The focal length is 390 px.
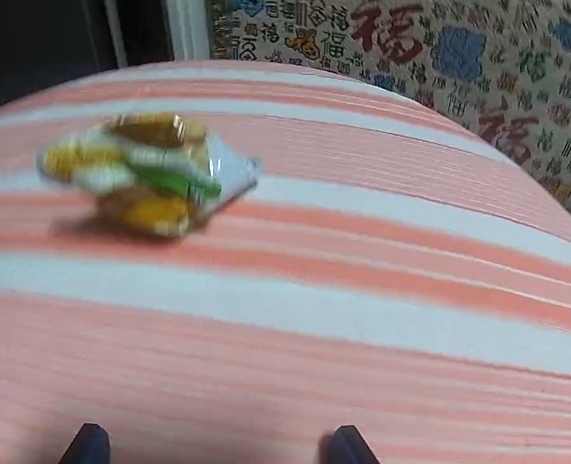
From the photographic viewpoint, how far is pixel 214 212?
177 millimetres

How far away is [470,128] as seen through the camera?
624 mm

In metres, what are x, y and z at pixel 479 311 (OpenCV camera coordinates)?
(0.081, 0.028, 0.144)

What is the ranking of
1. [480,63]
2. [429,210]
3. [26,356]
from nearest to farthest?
[26,356] < [429,210] < [480,63]

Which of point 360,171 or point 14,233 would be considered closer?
point 14,233

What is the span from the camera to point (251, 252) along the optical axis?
0.158m

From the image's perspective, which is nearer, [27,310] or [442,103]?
[27,310]

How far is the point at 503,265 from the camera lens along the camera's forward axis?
0.168 metres

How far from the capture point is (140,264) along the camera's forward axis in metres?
0.149

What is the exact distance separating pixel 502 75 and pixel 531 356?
585 millimetres

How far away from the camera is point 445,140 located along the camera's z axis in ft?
0.872

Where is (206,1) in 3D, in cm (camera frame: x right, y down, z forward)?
(-11.3, -41.2, 59.0)

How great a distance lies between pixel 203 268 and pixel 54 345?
0.211 ft

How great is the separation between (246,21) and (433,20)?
1.000ft

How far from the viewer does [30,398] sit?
100 millimetres

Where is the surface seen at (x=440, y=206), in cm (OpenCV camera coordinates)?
(8.3, -1.7, 19.7)

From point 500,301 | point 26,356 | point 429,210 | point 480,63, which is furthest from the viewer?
point 480,63

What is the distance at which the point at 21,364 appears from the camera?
10.9 cm

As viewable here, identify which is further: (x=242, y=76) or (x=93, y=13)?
(x=93, y=13)

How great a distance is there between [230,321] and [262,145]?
13.1cm

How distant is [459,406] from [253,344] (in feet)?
0.242

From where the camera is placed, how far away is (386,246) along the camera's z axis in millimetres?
168

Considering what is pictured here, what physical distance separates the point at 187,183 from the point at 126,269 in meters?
0.044
